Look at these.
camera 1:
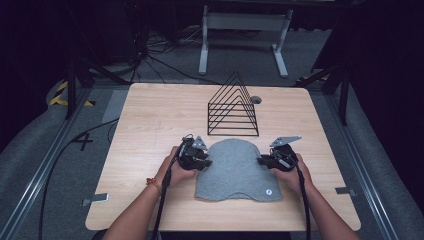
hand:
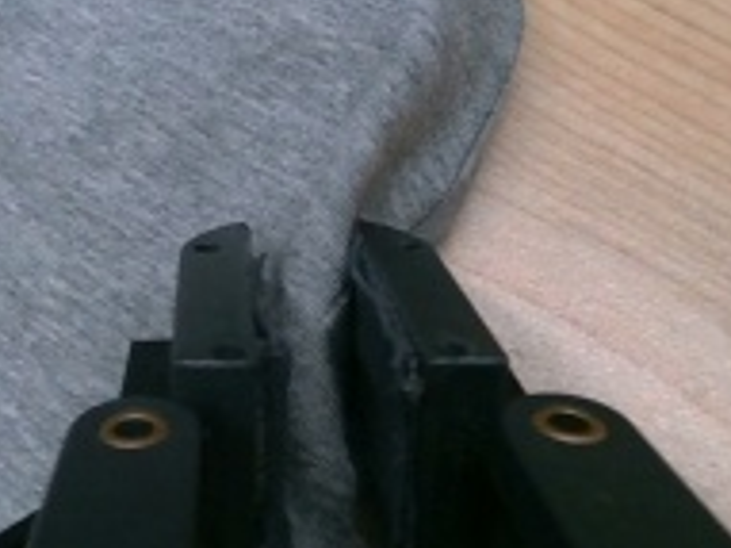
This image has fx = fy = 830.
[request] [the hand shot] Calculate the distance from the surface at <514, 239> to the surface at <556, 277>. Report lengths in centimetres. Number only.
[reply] 0.8
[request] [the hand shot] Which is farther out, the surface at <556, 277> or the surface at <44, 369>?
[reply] surface at <556, 277>
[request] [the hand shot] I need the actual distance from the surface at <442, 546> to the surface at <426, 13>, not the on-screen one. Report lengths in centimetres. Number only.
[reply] 6.0
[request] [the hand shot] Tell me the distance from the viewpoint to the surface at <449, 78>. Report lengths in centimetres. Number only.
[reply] 10.1
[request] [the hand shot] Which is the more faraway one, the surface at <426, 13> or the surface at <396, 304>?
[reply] surface at <426, 13>
